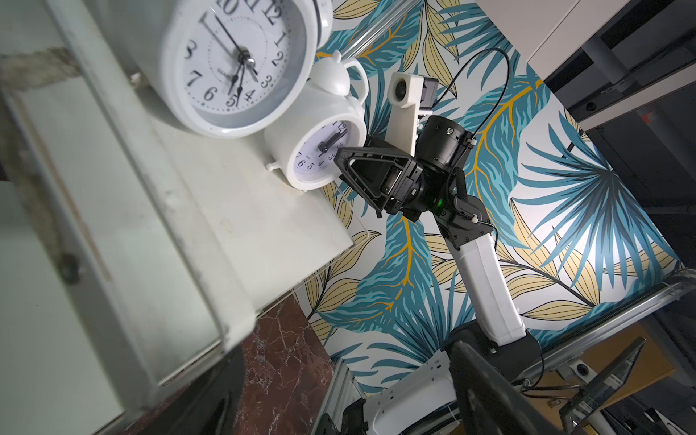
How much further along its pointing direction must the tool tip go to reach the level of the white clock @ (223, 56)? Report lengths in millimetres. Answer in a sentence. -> The forward offset of the white clock @ (223, 56) from the gripper's fingertips along the approach axis is 67 millimetres.
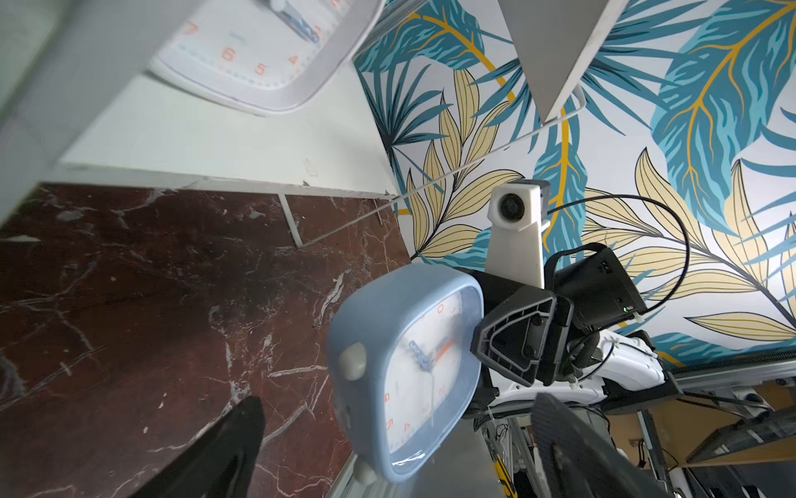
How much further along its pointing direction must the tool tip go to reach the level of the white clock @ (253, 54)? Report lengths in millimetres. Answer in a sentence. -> The forward offset of the white clock @ (253, 54) from the gripper's fingertips along the approach axis is 84 millimetres.
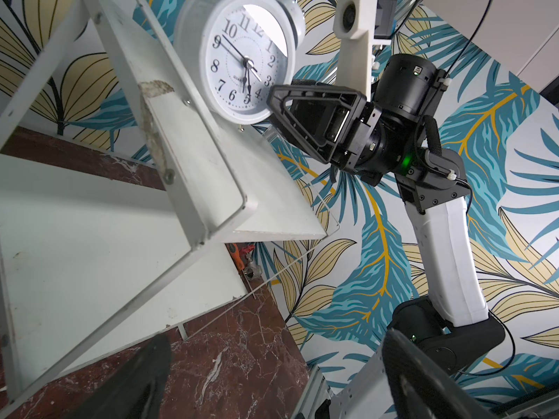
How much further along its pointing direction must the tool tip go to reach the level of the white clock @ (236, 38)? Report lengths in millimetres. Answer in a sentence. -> The forward offset of the white clock @ (236, 38) from the gripper's fingertips along the approach axis is 130 millimetres.
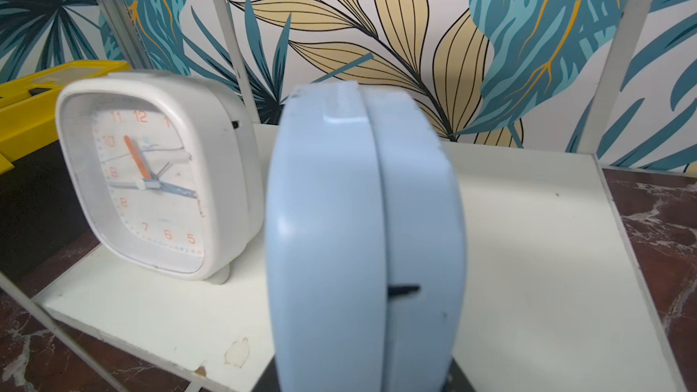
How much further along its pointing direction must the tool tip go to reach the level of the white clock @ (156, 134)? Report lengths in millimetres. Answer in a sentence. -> The forward offset of the white clock @ (156, 134) from the gripper's fingertips along the approach axis is 74 millimetres.
